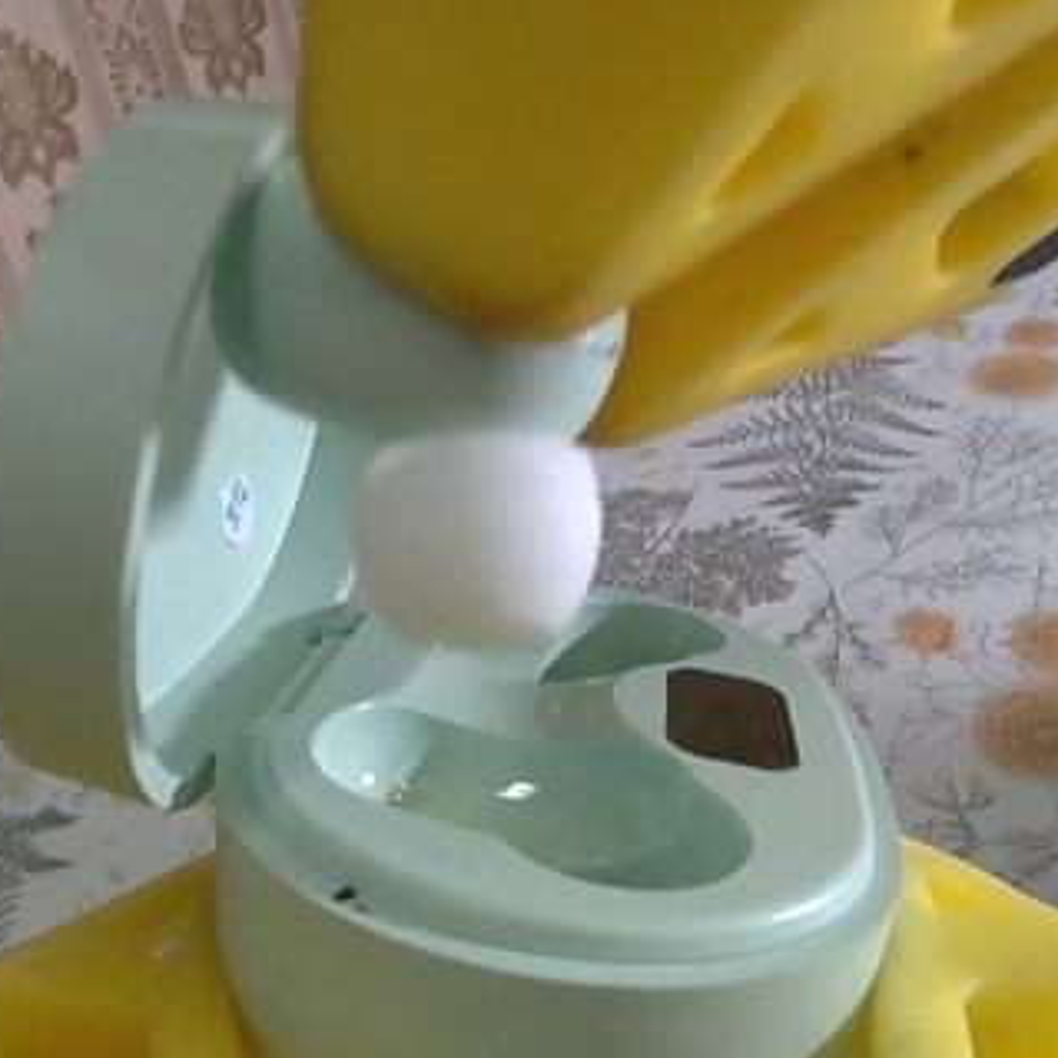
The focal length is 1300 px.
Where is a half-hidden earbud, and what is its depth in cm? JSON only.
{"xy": [475, 542], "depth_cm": 6.2}
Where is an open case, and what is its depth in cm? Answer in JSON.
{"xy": [568, 980], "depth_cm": 5.7}
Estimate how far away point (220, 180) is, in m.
0.062
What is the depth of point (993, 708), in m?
0.374
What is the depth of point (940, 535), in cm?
45.1
